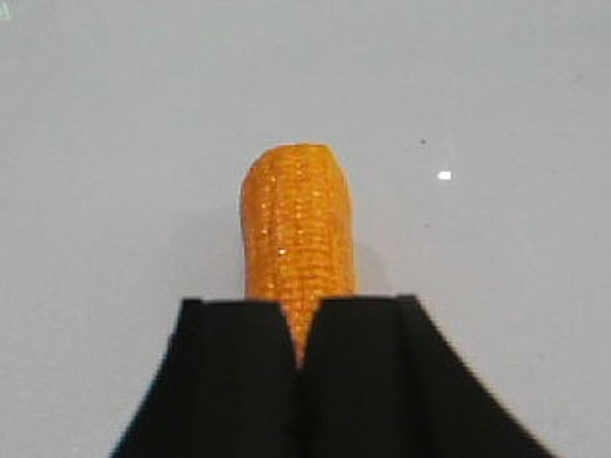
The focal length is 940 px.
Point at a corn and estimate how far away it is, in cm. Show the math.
Pixel: (298, 226)
Endpoints: (244, 255), (353, 249)
Span in the image = √((353 − 244)² + (255 − 249)²) = 109 px
Real span ≈ 3.9 cm
Depth = focal length × real span ÷ span in the image = 940 × 3.9 ÷ 109 = 33.6 cm
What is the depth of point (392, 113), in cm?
47.5
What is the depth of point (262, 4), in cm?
61.6
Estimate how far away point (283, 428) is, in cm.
9.3
